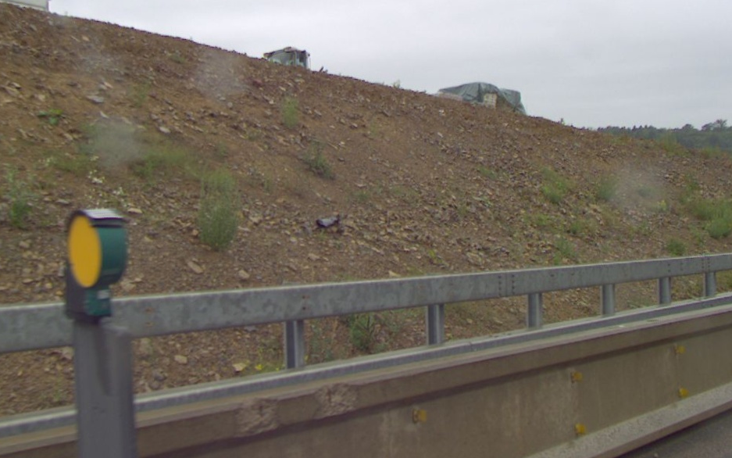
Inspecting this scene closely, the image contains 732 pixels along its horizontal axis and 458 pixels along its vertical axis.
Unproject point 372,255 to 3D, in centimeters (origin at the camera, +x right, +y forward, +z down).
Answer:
(7, 1073, 36)

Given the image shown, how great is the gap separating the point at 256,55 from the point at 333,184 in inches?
244

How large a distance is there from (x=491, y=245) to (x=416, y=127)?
6.50 metres

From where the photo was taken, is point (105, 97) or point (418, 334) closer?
point (418, 334)

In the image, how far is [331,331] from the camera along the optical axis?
8.27 m

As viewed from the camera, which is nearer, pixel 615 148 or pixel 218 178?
pixel 218 178

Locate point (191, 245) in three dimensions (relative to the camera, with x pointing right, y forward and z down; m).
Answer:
(-1.98, 8.62, 0.18)

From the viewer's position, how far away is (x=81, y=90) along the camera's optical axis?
11255mm

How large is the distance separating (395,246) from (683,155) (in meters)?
24.7

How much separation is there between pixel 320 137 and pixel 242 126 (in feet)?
4.61

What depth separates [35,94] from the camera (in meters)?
10.5

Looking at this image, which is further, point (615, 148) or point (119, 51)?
point (615, 148)

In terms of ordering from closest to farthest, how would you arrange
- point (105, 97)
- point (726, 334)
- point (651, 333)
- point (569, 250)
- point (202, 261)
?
1. point (651, 333)
2. point (726, 334)
3. point (202, 261)
4. point (105, 97)
5. point (569, 250)

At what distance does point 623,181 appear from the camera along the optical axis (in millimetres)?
24667

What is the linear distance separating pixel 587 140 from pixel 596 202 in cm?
774

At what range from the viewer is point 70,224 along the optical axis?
7.86 m

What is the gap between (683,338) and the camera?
19.5ft

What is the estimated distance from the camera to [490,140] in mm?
21041

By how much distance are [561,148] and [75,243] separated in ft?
62.2

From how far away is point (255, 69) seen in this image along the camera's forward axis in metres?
16.5

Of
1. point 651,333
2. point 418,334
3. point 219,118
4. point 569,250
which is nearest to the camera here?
point 651,333

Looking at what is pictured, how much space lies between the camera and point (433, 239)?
12223 millimetres

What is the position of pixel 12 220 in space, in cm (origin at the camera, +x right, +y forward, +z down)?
(-354, 746, -8)
